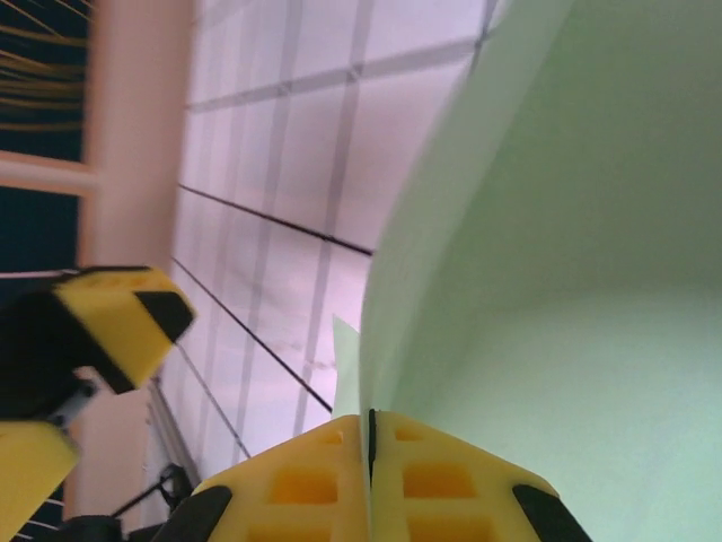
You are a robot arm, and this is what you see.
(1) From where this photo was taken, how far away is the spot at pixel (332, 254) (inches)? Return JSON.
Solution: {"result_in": 11.0}
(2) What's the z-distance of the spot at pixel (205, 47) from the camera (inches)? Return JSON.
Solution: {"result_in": 21.0}
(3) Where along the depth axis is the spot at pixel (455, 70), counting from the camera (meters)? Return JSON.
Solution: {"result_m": 0.198}
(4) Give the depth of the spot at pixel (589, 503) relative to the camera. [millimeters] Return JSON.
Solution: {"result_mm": 143}
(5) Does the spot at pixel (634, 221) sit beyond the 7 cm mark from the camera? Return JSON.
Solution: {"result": true}
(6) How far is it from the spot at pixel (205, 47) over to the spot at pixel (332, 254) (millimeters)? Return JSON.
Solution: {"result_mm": 401}
